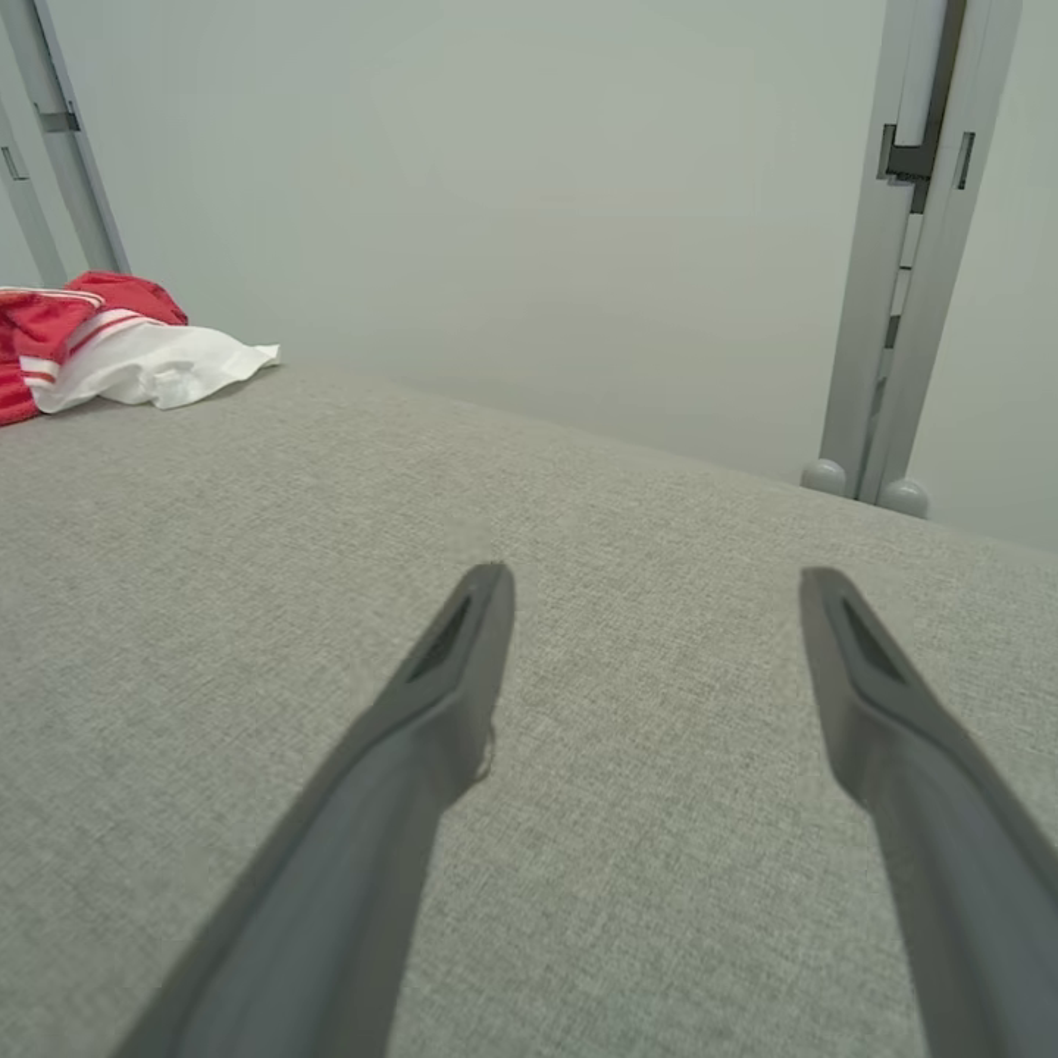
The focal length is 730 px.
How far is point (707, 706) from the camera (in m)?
0.217
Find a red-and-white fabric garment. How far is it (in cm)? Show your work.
Position in the image: (93, 340)
Edges: (10, 289), (28, 417)
Size in the image = sqrt((28 - 10)**2 + (417 - 289)**2) = 129 px
Real size ~ 7.2 cm
Depth = focal length * real size / size in the image = 730 * 7.2 / 129 = 40.7 cm
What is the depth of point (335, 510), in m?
0.309
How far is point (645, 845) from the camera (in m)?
0.178
